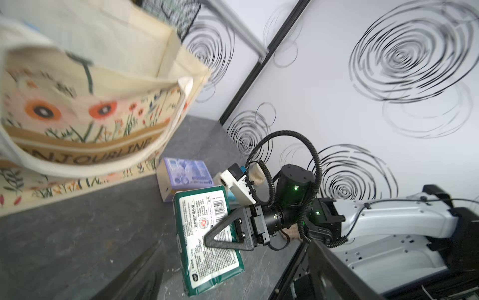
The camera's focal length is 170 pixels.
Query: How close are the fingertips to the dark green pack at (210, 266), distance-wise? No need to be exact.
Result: Approx. 8 inches.
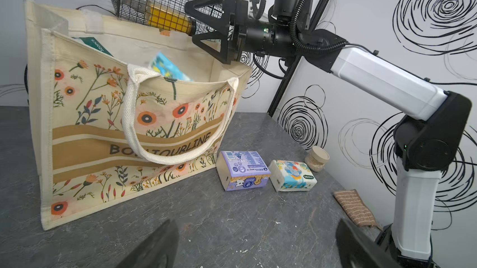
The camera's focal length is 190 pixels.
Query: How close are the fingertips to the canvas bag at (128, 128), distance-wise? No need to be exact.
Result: Approx. 9 inches.
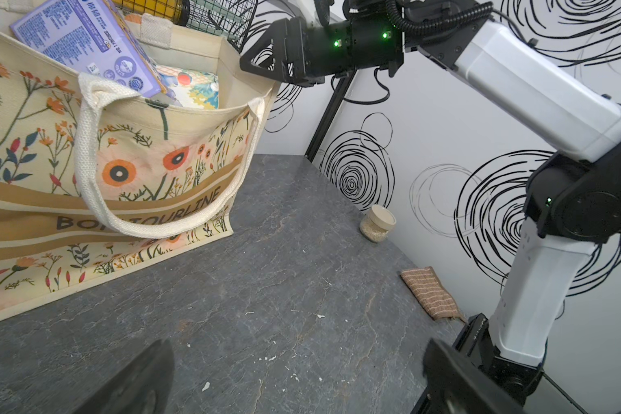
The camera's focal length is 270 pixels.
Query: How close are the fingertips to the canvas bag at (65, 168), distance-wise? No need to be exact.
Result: Approx. 11 inches.
